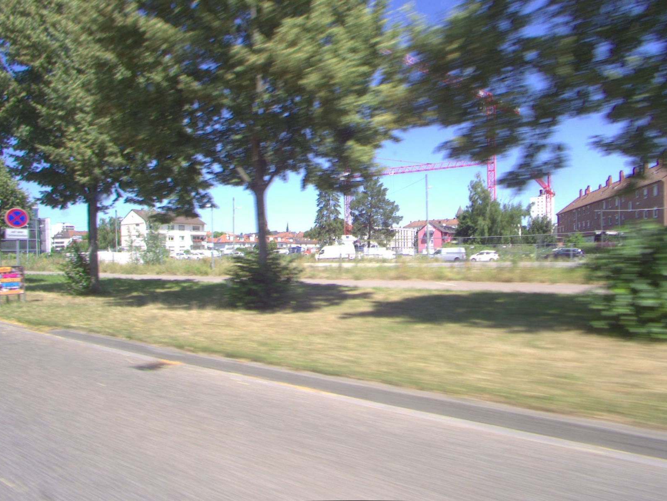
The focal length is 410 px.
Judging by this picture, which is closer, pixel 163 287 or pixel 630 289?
pixel 630 289

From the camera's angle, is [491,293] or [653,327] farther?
[491,293]

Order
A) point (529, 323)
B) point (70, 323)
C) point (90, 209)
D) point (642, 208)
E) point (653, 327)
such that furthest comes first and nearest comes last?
point (642, 208) → point (90, 209) → point (70, 323) → point (529, 323) → point (653, 327)

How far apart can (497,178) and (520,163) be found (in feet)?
1.70

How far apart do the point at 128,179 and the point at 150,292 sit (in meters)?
5.57

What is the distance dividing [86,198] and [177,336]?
42.7ft

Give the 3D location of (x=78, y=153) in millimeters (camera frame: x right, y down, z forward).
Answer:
(-8790, -3200, 14737)

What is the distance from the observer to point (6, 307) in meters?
12.5

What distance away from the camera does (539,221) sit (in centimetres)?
7173

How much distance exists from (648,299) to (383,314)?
5299 mm

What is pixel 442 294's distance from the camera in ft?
40.4

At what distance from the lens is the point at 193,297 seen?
15.6m

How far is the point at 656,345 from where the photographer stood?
5855mm

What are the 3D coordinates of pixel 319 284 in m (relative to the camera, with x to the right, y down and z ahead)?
(-0.62, 1.53, 19.55)

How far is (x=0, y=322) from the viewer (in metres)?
10.5

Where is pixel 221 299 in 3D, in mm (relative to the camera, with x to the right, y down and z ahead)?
(-3267, 1381, 12263)

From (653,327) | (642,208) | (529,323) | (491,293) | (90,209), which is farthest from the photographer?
(642,208)

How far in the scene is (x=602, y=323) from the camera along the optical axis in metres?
6.30

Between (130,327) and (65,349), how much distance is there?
1.27 m

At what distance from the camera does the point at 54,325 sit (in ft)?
29.9

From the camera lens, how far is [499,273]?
56.0 feet

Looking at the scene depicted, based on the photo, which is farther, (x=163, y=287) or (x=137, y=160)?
(x=163, y=287)

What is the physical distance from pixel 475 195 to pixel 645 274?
3.31m
